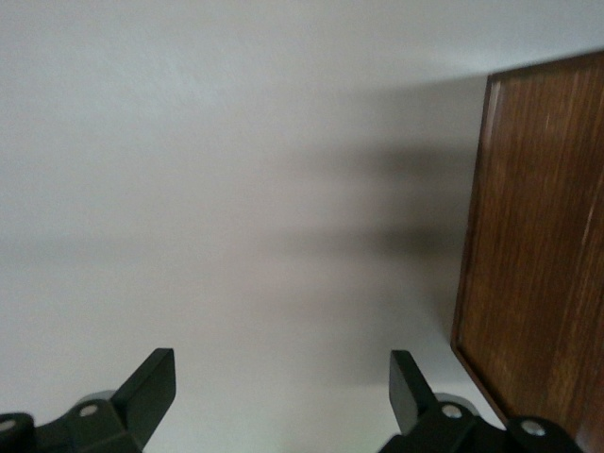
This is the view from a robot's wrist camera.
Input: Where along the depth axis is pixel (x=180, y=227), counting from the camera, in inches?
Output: It's roughly 17.2 inches from the lens.
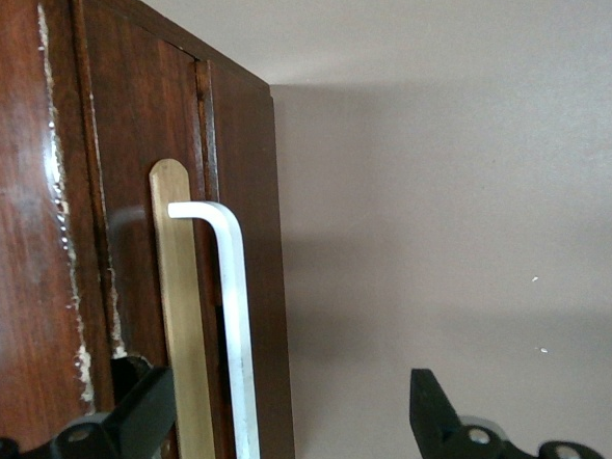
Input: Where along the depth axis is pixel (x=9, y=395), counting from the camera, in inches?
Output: It's roughly 6.2 inches from the lens.
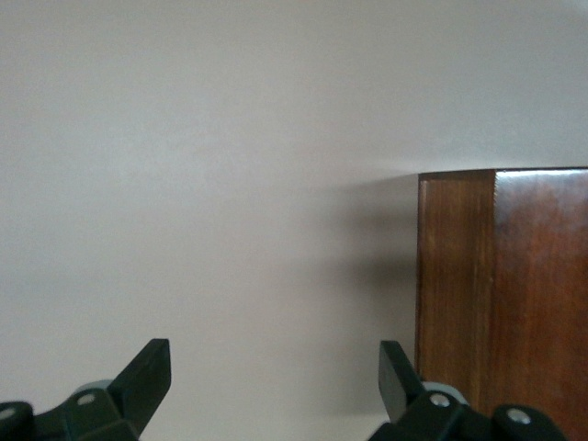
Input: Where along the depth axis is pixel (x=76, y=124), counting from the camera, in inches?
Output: It's roughly 21.4 inches from the lens.
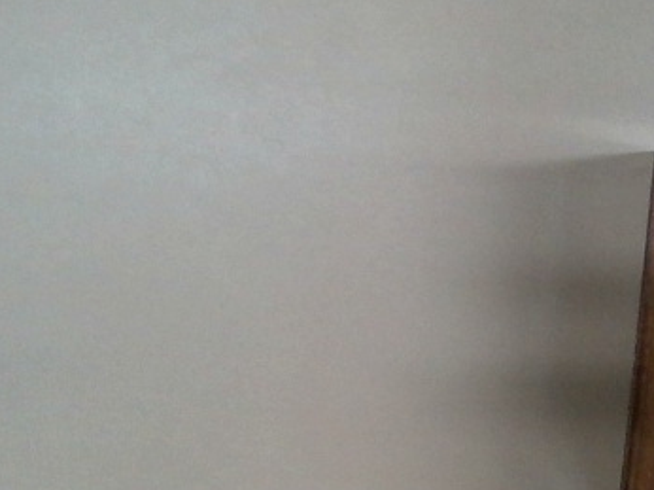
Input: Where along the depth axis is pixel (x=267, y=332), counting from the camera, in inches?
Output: It's roughly 24.5 inches from the lens.
